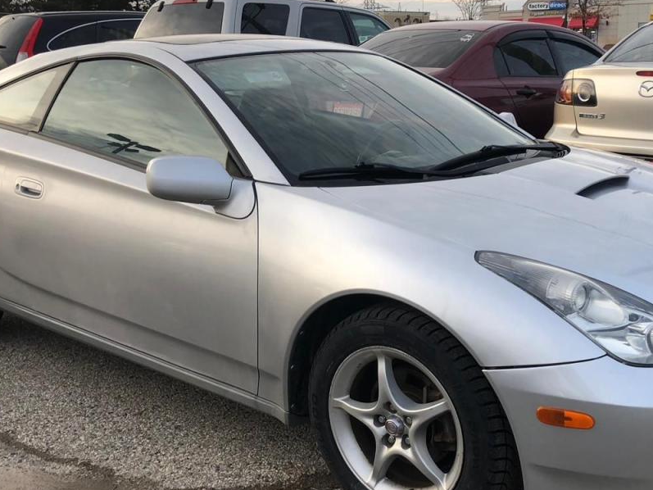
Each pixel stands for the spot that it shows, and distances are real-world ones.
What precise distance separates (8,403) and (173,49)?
1.59m

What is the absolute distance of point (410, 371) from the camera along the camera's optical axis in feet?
7.99

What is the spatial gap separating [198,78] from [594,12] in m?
60.0

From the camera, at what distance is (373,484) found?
2527mm

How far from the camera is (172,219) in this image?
291 cm

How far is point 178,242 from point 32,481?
95 centimetres

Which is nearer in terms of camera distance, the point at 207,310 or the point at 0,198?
the point at 207,310

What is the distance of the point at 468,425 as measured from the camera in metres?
2.21

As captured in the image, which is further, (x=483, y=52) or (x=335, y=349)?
(x=483, y=52)

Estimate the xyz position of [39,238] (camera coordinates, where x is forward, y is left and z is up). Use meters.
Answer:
(3.42, 1.12, 0.02)

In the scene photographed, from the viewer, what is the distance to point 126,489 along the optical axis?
2.81 m

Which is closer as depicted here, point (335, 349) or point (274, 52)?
point (335, 349)

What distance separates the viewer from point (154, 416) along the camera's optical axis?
337 cm

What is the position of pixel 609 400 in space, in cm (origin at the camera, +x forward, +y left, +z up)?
(201, -69, -38)

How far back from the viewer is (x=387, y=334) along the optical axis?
2.34 m

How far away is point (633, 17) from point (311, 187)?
2297 inches

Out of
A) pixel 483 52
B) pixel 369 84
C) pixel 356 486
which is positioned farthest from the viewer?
pixel 483 52

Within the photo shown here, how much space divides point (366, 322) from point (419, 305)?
196mm

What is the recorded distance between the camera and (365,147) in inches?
117

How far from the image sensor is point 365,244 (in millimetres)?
2441

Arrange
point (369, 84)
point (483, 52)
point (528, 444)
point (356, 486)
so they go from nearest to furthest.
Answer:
point (528, 444) → point (356, 486) → point (369, 84) → point (483, 52)

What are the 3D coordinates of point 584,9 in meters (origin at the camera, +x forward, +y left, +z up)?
(53.64, -16.37, 14.92)

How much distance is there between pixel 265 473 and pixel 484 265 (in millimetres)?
1161
